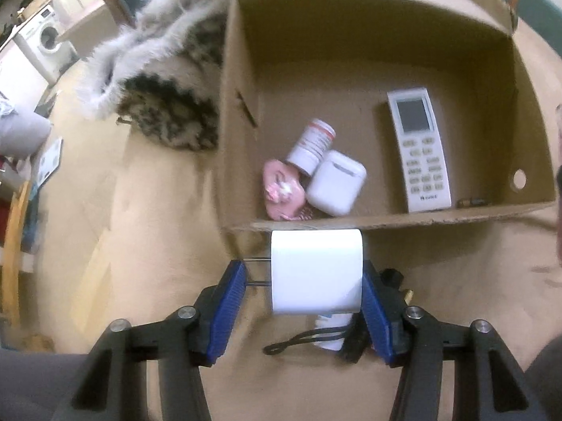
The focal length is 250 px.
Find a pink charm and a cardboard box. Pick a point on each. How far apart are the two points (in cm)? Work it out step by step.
Pink charm: pixel (283, 190), depth: about 20.3 cm
Cardboard box: pixel (335, 22), depth: about 16.6 cm
Offset in the image plane: about 14.9 cm
Depth offset = 20.3 - 16.6 = 3.7 cm
Straight-line distance = sqrt(offset in the image plane^2 + depth offset^2) = sqrt(14.9^2 + 3.7^2) = 15.4 cm
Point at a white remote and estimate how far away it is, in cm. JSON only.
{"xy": [423, 165], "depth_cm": 20.1}
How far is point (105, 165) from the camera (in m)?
0.802
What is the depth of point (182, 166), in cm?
23.4
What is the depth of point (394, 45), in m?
0.193
